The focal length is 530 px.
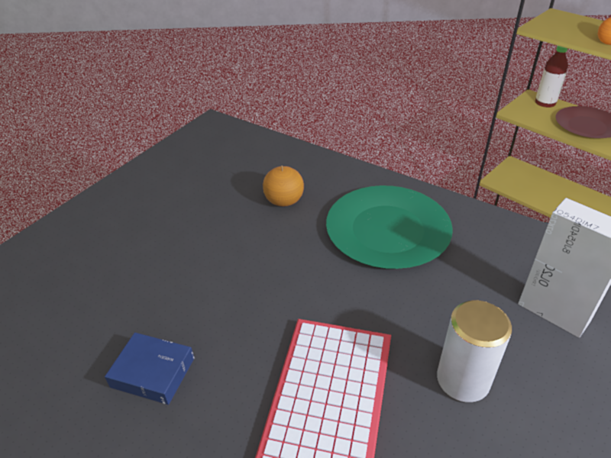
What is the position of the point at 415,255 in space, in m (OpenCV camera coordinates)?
(0.173, 0.041, 0.831)

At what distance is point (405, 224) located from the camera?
2.944 feet

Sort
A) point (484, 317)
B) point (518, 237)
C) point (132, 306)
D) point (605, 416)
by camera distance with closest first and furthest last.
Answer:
point (484, 317), point (605, 416), point (132, 306), point (518, 237)

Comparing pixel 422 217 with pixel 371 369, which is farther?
pixel 422 217

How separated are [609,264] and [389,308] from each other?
286 millimetres

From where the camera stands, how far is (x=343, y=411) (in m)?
0.631

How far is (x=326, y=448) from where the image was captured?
0.598 m

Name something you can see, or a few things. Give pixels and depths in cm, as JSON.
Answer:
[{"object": "plate", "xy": [389, 227], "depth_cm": 89.3}, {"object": "can", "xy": [473, 349], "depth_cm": 58.3}, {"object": "box", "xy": [150, 368], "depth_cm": 67.1}]

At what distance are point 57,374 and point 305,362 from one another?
328 millimetres

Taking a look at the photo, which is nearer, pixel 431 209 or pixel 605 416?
pixel 605 416

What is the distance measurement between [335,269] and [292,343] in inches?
6.41

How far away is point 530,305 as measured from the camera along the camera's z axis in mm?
752

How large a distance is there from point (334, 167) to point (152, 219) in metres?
0.355

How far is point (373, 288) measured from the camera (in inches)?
31.39

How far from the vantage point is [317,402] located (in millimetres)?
644

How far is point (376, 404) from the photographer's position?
640 millimetres

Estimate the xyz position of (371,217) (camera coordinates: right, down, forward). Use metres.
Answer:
(0.114, -0.019, 0.911)

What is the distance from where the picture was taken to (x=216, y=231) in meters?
0.900
